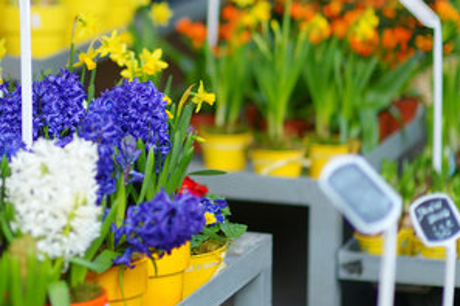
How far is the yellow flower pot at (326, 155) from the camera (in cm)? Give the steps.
Edge pixels: (310, 175), (355, 145)
Actual size ≈ 14.9 cm
Size in the image = √((355 - 310)² + (175 - 145)²) = 54 px
Focal length ≈ 1090 px
Distance from the camera = focal length · actual size / size in the image = 1090 · 14.9 / 54 = 300.8 cm
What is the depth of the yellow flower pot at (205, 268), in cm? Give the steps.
Edge pixels: (183, 284), (227, 248)
Actual size ≈ 10.5 cm
Size in the image = √((227 - 183)² + (284 - 248)²) = 57 px
Distance from the camera = focal length · actual size / size in the image = 1090 · 10.5 / 57 = 200.8 cm
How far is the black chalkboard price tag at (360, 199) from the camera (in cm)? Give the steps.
Edge pixels: (330, 160), (391, 227)
Actual size ≈ 12.0 cm
Size in the image = √((391 - 330)² + (227 - 160)²) = 91 px
Distance from the camera = focal length · actual size / size in the image = 1090 · 12.0 / 91 = 143.7 cm
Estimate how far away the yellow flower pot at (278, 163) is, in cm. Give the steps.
Edge pixels: (251, 160), (306, 160)
Actual size ≈ 15.2 cm
Size in the image = 306 - 251 = 55 px
Distance from the camera = focal length · actual size / size in the image = 1090 · 15.2 / 55 = 301.2 cm
